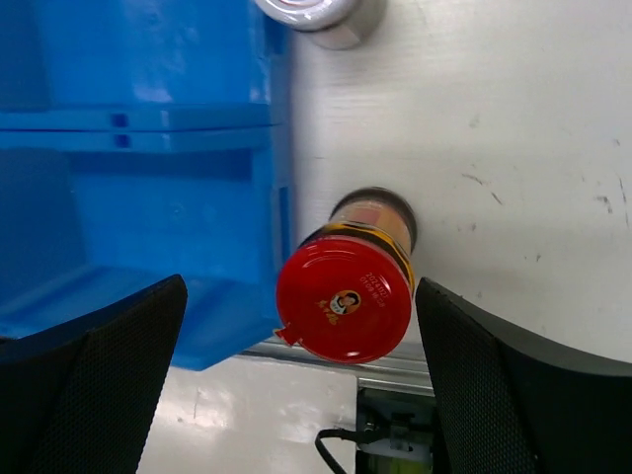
Query: Which way is the bin at 148,148 from the fingertips, left or right, and how far? In inches, please. Roughly is fine.
Result: Left by 3 inches
Query: I need the approach-axis distance from the fingertips to the bin at 148,148. In inches, please. Roughly is fine.
Result: 3 inches
